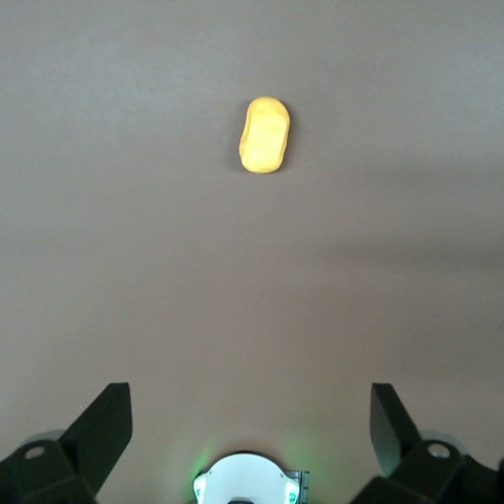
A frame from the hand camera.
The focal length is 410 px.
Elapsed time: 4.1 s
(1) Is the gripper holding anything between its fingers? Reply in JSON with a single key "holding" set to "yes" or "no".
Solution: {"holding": "no"}
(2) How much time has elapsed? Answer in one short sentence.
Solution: The elapsed time is 4.1 s.
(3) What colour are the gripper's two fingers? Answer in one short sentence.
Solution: The gripper's fingers are black.
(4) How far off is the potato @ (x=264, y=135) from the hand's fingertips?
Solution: about 395 mm
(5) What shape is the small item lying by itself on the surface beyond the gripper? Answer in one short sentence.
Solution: It is oblong with rounded ends.
